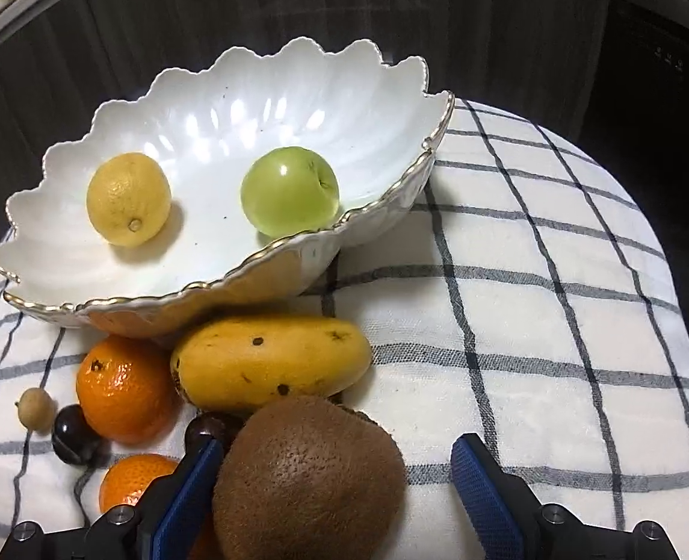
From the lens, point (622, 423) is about 5.0 inches away.
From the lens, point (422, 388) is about 5.8 inches away.
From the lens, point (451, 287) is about 7.2 inches away.
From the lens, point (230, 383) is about 4.5 inches away.
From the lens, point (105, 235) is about 7.3 inches away.
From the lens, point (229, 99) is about 11.7 inches away.
